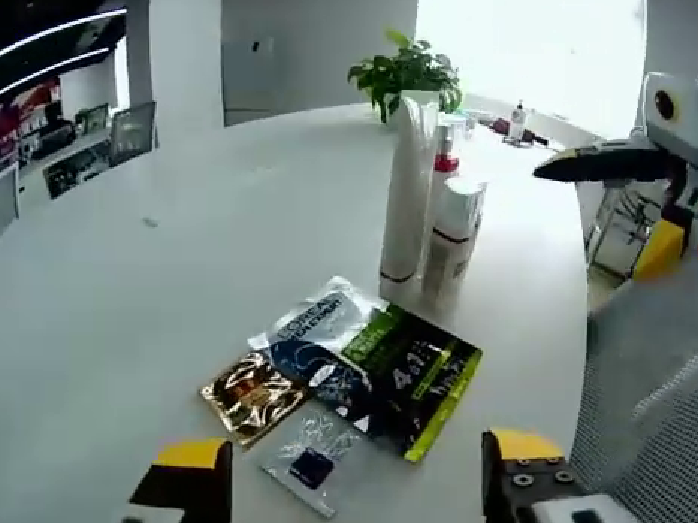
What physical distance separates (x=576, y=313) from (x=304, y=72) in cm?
312.4

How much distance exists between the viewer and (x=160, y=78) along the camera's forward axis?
200.2cm

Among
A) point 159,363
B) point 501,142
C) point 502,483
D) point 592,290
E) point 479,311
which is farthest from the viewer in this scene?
point 592,290

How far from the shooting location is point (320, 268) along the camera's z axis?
1.099 ft

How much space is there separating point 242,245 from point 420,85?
0.845 meters

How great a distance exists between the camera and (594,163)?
0.677 feet

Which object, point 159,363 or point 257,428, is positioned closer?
point 257,428

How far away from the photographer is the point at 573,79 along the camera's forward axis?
61.72 inches

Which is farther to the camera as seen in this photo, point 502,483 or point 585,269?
point 585,269

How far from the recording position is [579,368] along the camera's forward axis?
8.80 inches

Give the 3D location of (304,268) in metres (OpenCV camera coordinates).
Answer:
(-0.048, 0.007, 0.334)

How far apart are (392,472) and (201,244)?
1.120ft

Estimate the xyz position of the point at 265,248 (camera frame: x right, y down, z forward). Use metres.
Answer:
(-0.099, -0.016, 0.366)

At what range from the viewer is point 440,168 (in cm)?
25.5

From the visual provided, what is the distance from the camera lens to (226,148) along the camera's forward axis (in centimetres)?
78.5

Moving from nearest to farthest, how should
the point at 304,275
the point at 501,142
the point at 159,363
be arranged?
the point at 159,363
the point at 304,275
the point at 501,142

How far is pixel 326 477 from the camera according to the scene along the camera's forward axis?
161 mm

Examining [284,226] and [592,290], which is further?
[592,290]

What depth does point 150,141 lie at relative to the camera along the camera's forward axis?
164.2 centimetres

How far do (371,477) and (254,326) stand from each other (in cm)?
16.0

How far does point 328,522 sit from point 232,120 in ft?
12.989

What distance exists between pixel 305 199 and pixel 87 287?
13.58 inches

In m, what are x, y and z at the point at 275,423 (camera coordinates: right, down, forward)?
(-0.051, 0.109, 0.191)
